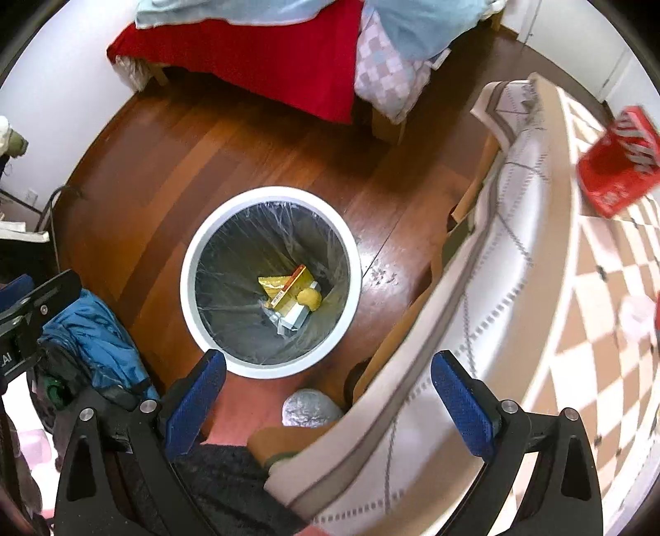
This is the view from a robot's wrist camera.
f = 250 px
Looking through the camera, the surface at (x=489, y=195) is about 242 millimeters away.
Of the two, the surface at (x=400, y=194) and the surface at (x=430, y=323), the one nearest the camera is the surface at (x=430, y=323).
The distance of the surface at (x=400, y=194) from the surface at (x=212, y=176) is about 553 millimeters.
